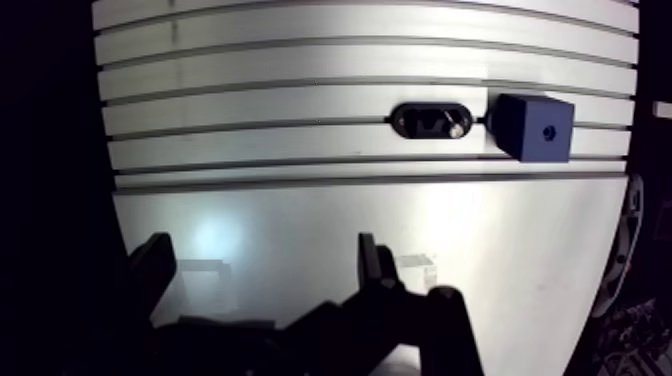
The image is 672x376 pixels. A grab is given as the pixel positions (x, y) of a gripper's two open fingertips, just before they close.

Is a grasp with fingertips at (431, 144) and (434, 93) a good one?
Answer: Yes

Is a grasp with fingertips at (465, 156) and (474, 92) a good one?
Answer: No

